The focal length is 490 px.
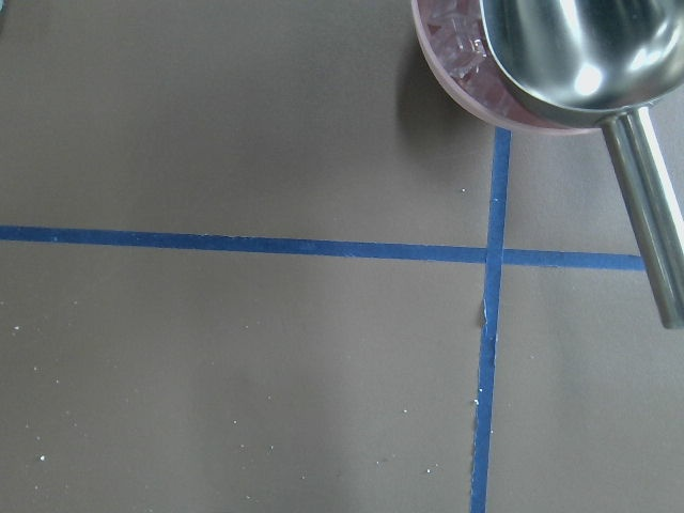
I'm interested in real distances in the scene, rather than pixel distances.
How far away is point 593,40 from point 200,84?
22.7 centimetres

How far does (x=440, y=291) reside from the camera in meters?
0.319

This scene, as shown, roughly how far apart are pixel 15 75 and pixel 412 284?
0.293 metres

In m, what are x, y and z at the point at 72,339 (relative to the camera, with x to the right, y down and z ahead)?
(-0.181, 0.056, 0.330)

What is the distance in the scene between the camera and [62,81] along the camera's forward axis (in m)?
0.322

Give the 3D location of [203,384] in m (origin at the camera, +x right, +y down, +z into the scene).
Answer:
(-0.093, 0.086, 0.328)

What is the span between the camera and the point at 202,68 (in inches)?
12.50

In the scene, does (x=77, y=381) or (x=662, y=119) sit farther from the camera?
(x=77, y=381)

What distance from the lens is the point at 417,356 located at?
32.1 centimetres

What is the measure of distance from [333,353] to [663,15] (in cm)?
25.1

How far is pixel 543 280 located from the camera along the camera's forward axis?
0.316 meters

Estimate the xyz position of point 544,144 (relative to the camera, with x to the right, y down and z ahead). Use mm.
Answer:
(127, -69, 311)

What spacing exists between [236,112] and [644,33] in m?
0.227

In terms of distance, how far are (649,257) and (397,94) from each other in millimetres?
175

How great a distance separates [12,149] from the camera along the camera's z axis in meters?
0.325

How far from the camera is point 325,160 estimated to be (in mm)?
317

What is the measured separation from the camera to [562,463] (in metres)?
0.321

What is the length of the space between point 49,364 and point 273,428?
6.15 inches

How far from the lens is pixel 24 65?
322 millimetres
